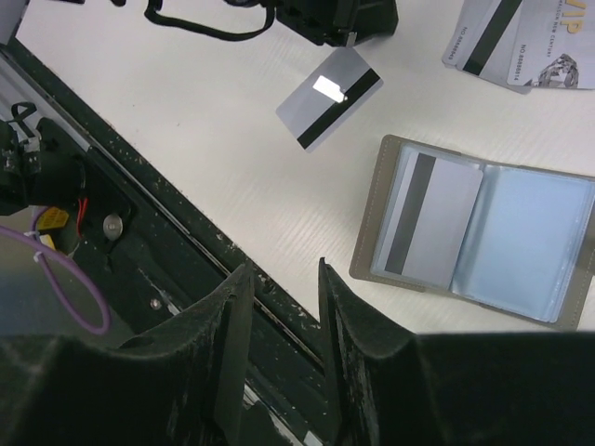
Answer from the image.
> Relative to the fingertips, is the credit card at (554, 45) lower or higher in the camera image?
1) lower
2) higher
2
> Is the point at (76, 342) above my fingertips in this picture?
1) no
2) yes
1
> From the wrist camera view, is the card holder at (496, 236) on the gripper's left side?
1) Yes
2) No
2
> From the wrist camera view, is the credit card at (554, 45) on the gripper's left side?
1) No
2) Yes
1
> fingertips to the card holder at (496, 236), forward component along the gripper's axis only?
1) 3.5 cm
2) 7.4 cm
2
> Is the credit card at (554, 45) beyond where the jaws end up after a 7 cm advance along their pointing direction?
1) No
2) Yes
2
